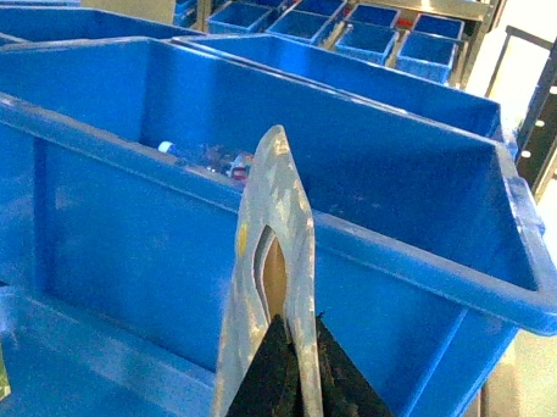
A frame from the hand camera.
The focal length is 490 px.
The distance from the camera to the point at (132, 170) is 29 centimetres.
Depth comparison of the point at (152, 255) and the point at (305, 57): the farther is the point at (305, 57).
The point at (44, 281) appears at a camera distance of 37 centimetres.
